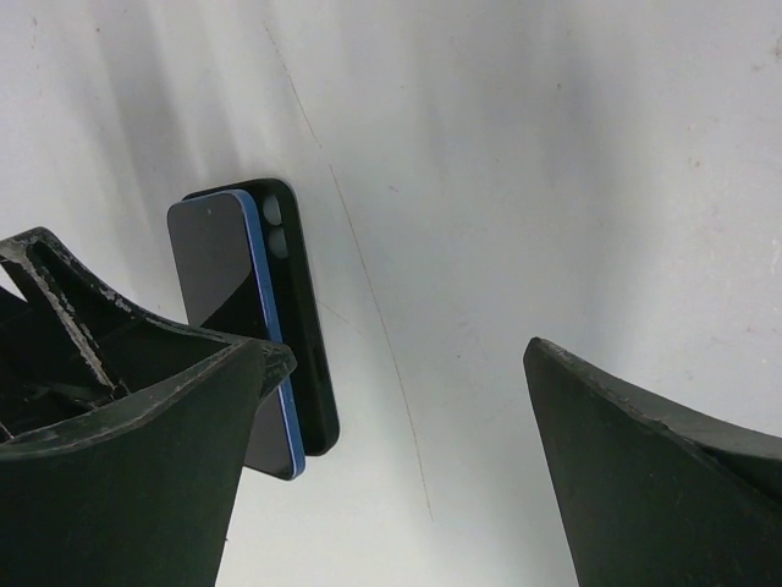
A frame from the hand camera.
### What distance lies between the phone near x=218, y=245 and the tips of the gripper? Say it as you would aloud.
fourteen centimetres

